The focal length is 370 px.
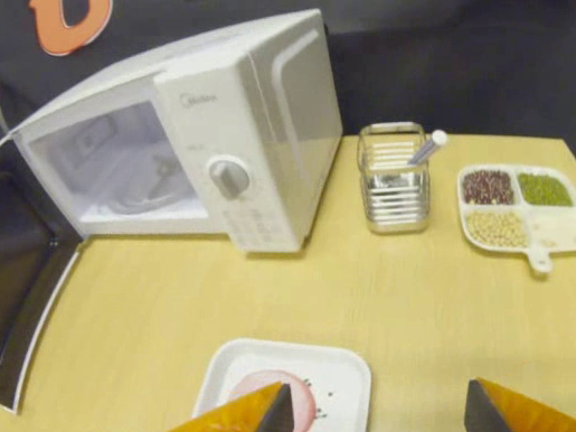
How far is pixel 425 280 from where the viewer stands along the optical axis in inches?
13.38

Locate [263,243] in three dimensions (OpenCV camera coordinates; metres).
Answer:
(-0.028, 0.034, 0.401)

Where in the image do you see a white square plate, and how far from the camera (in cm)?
[342,421], 24.7 cm

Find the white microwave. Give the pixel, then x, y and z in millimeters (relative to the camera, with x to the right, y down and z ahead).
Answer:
(206, 141), at (-74, -74, 308)

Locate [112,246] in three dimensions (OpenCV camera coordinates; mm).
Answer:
(-297, 49, 547)

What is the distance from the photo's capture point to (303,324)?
1.118 feet

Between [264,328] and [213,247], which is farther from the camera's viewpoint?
[213,247]

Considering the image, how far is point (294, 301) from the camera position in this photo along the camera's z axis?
1.204ft

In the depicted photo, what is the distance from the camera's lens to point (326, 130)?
0.499 m

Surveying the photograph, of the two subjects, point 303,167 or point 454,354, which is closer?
point 454,354

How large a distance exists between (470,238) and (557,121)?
410 mm

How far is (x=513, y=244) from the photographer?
12.83 inches

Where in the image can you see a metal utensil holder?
(394, 180)

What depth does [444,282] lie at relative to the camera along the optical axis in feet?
1.084

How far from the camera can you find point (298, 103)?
15.14 inches

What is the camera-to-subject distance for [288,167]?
0.362 m

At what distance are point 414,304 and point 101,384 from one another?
1.235ft

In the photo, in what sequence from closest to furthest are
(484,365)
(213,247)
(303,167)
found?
1. (484,365)
2. (303,167)
3. (213,247)

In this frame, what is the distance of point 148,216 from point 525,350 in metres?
0.497

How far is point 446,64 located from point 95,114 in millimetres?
535
